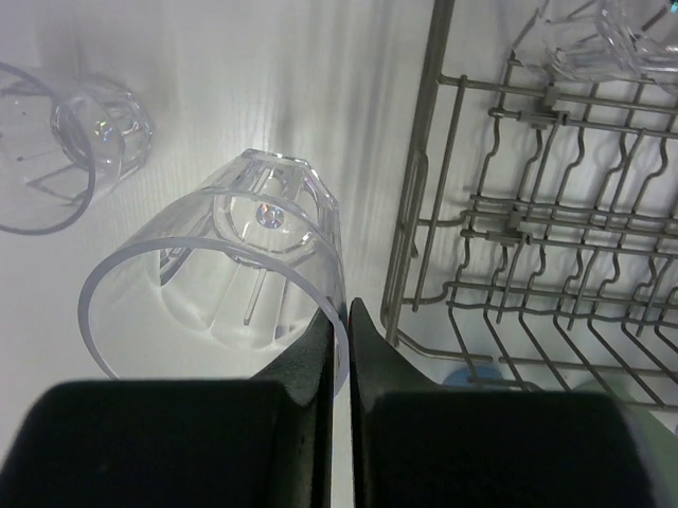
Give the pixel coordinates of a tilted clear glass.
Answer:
(229, 276)

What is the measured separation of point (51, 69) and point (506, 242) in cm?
32.8

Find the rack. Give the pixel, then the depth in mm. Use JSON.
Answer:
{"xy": [424, 189], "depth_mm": 286}

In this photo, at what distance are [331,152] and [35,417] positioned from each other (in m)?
0.266

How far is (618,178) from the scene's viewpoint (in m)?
0.289

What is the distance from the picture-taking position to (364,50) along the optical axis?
25.9 cm

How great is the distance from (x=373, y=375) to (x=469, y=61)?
0.242m

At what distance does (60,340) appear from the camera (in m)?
0.349

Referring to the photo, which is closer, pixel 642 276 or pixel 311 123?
pixel 311 123

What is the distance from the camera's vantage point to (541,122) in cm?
26.8

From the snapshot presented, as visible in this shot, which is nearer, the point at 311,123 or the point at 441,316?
the point at 311,123

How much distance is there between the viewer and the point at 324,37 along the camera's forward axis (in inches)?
10.10

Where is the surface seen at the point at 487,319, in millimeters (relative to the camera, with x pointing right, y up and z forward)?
(114, -51, 331)

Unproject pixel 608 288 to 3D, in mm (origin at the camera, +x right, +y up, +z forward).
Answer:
(207, -26, 323)

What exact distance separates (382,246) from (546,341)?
16.4 centimetres

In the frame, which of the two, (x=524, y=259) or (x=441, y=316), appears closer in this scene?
(x=524, y=259)

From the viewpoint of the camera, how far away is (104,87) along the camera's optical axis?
26.8 cm

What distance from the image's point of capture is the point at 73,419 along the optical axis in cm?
3.3

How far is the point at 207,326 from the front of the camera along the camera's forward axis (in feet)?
0.552
